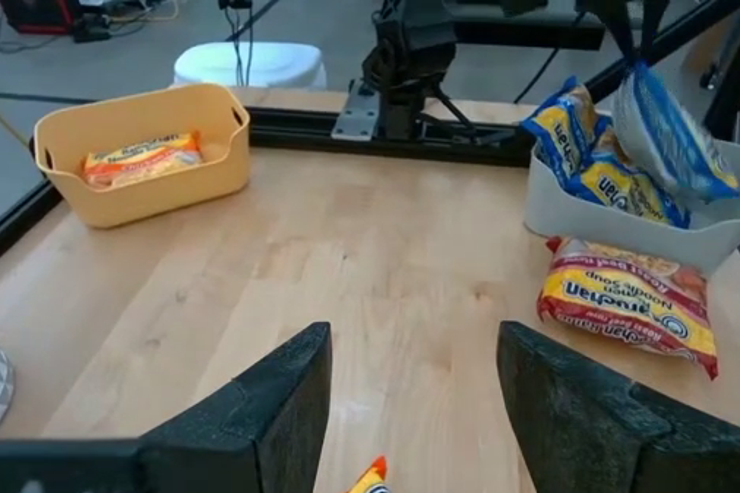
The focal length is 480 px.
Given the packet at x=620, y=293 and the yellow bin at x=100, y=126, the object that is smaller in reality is the packet.
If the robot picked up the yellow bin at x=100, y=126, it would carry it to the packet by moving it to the right in the frame.
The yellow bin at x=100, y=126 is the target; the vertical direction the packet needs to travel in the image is up.
